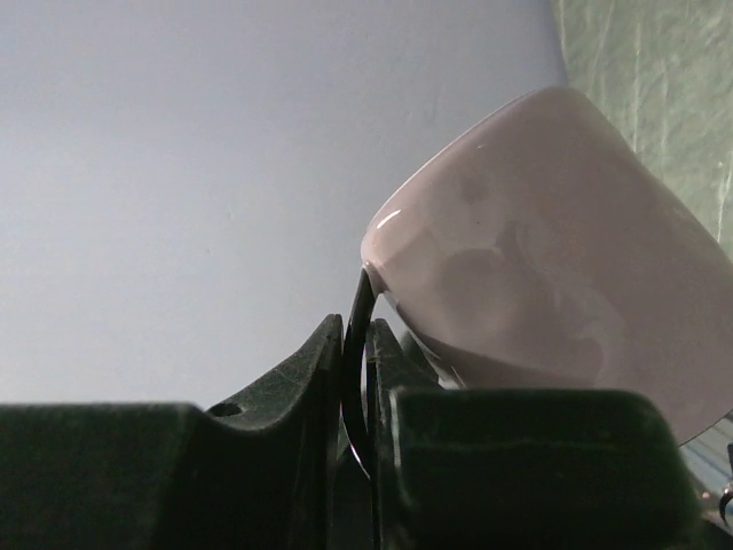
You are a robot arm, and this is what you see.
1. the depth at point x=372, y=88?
523 millimetres.
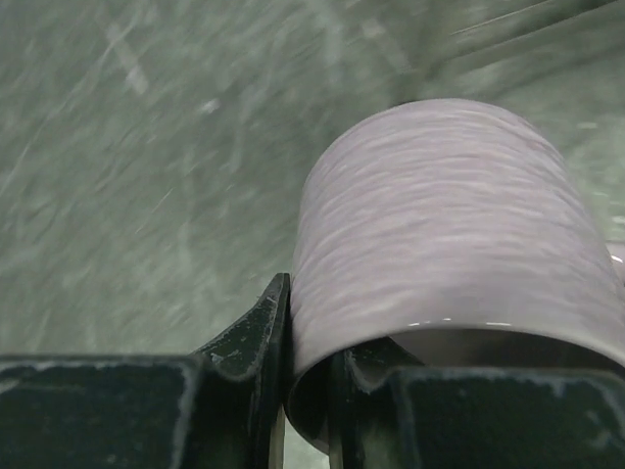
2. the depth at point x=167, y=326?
347 millimetres.
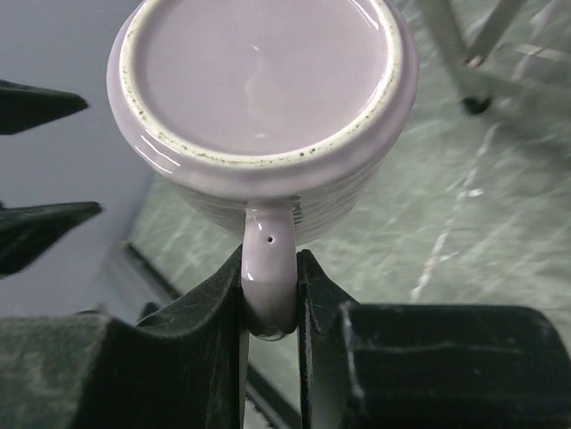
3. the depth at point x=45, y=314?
636 millimetres.
